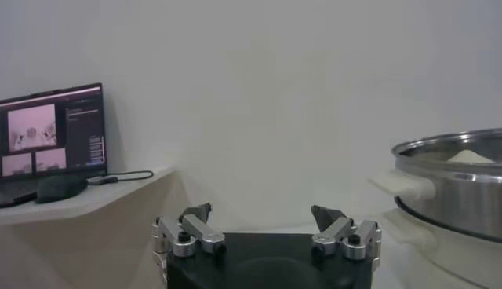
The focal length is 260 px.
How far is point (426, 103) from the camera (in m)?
0.63
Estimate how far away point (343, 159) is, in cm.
66.8
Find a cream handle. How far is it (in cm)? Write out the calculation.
Pixel: (400, 184)
Edges: (375, 176), (435, 194)
Apparent size = √((435 − 375)² + (194 − 176)²) = 63 px
Actual size ≈ 7.4 cm
Depth = focal length × actual size ÷ apparent size = 260 × 7.4 ÷ 63 = 30.5 cm
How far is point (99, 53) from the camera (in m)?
0.76
